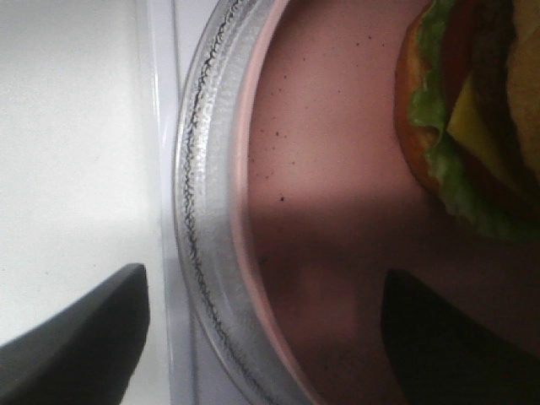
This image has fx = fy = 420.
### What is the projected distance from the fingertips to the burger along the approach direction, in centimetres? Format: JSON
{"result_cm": 6.2}

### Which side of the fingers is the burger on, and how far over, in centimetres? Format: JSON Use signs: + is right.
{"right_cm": 7.0}

